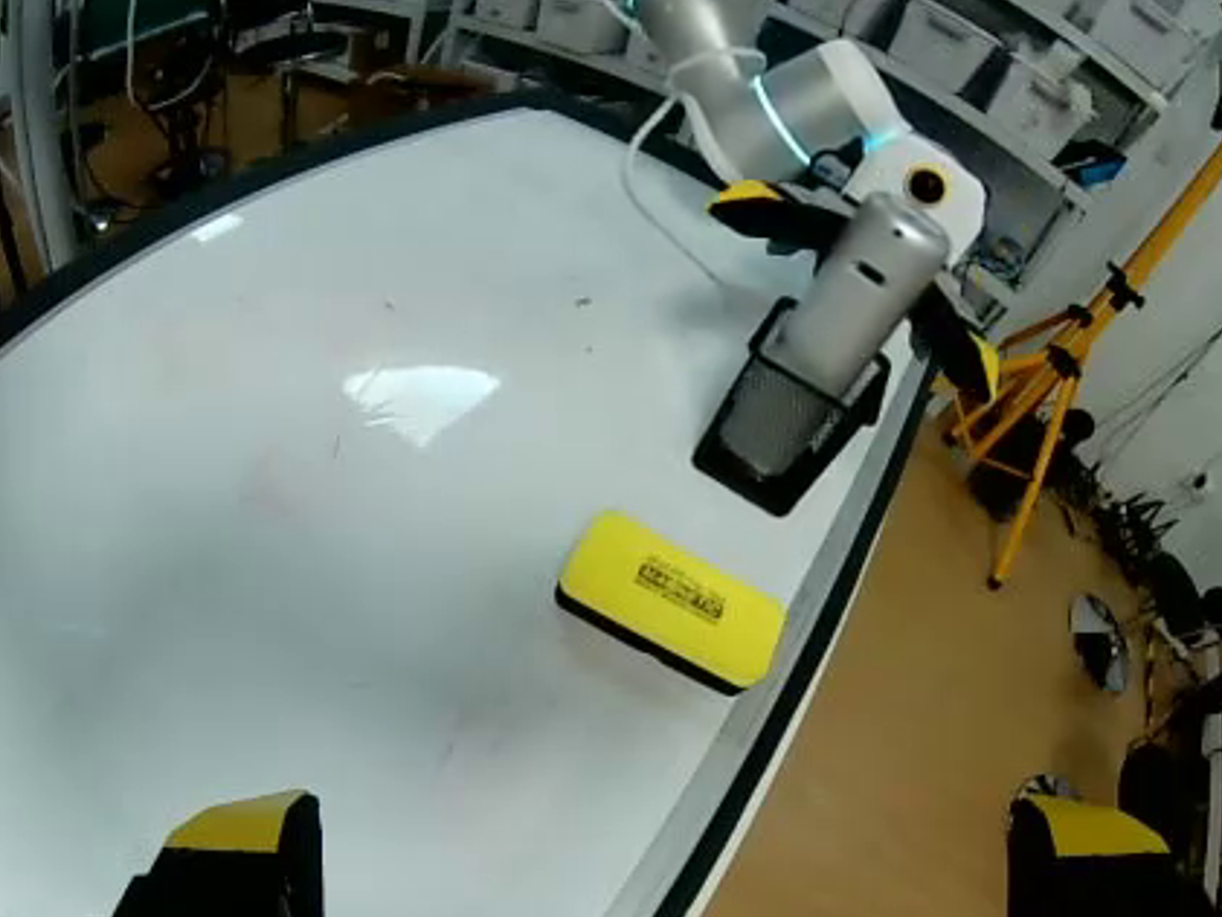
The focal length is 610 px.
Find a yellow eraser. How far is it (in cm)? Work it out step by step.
Position in the image: (634, 584)
Endpoints: (572, 550), (772, 658)
Apparent size = √((772 − 572)² + (658 − 550)²) = 227 px
Physical size ≈ 11.0 cm
Distance from the camera = focal length × physical size ÷ apparent size = 610 × 11.0 ÷ 227 = 29.6 cm
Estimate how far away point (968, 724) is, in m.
1.34
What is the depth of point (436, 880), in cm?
21.4
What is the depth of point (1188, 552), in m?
2.11
